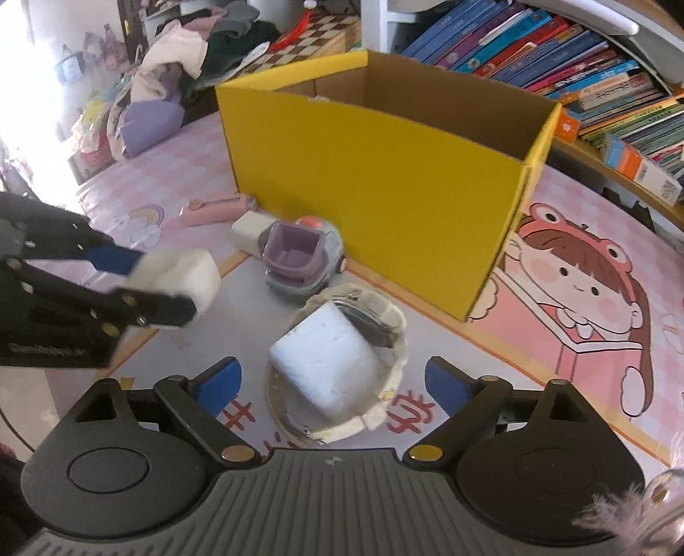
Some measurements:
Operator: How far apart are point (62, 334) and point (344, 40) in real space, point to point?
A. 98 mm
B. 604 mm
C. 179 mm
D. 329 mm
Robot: B
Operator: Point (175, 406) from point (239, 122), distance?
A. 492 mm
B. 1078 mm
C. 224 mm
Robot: C
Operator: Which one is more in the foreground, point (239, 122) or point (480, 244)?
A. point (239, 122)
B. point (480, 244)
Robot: B
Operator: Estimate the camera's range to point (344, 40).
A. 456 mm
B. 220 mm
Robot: A
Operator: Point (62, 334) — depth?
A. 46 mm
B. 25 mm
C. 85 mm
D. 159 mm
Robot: C
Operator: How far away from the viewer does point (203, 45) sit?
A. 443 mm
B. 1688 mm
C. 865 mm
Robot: A
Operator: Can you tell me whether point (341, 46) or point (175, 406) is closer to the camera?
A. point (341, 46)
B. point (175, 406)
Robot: B
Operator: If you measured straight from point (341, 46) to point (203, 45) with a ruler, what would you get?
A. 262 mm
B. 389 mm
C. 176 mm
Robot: A
